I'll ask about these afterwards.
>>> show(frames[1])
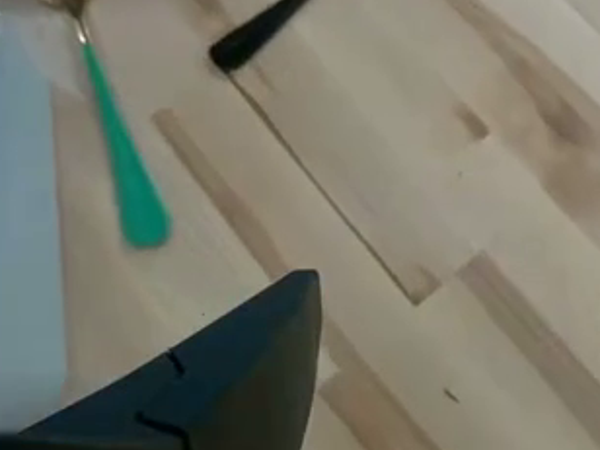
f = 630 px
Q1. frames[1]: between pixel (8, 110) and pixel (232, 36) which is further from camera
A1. Pixel (232, 36)

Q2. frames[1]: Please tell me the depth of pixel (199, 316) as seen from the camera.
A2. ~301 mm

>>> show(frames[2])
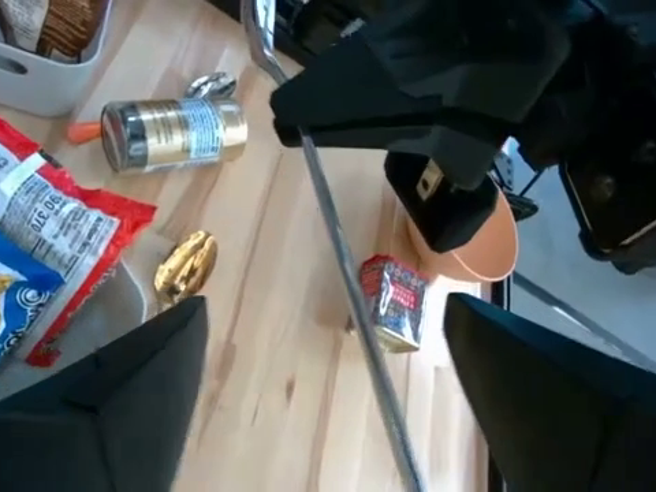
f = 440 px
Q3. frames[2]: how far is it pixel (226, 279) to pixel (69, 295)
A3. ~156 mm

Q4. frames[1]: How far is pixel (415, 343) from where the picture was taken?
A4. ~287 mm

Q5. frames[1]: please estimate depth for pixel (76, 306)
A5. ~309 mm

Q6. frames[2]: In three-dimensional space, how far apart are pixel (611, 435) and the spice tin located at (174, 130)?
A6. ~345 mm

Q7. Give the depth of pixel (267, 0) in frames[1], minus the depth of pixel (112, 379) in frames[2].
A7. 282 mm

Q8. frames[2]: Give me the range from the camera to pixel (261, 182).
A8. ~452 mm

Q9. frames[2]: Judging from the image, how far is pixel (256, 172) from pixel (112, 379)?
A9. ~401 mm

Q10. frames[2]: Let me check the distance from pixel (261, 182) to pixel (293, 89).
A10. ~320 mm

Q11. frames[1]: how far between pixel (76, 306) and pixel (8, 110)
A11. ~89 mm

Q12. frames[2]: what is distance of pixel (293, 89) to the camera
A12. ~137 mm

